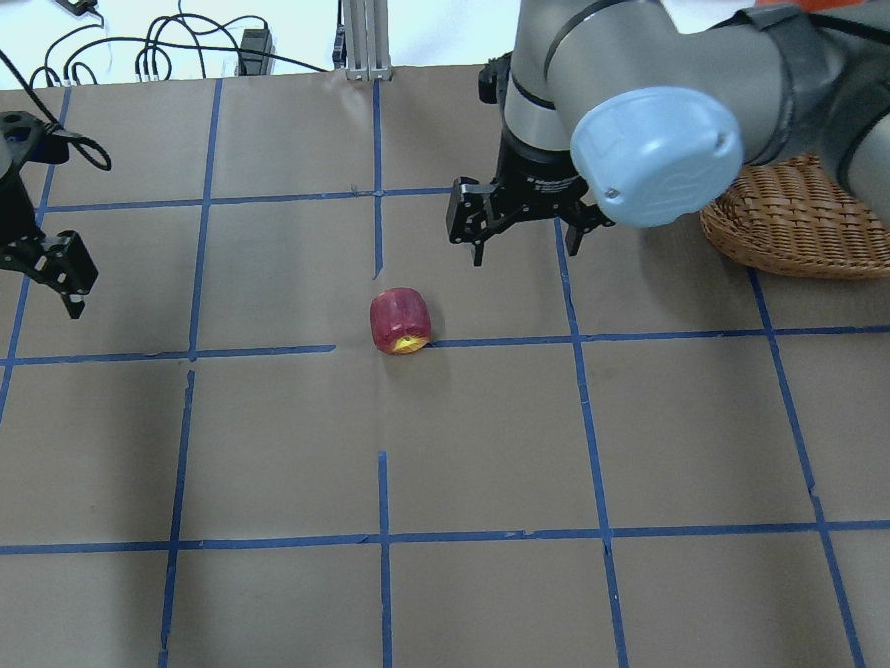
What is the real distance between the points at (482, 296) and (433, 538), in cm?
31.8
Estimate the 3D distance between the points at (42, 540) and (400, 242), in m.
0.577
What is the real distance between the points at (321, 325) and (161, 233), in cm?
27.7
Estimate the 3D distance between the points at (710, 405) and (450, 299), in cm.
33.8
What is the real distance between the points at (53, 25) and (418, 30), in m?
0.675
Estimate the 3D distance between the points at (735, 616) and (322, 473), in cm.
47.2
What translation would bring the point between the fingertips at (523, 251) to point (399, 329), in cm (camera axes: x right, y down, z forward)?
-11.3, 7.0, 14.6
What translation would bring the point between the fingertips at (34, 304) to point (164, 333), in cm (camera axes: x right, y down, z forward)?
7.4, 2.2, 20.3
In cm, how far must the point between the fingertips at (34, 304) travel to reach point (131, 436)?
21.8
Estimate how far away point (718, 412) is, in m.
0.829
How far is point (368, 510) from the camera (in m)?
0.798
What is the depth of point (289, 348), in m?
0.892
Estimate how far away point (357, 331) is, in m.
0.898
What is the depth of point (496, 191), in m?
0.585
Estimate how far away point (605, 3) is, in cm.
38.2
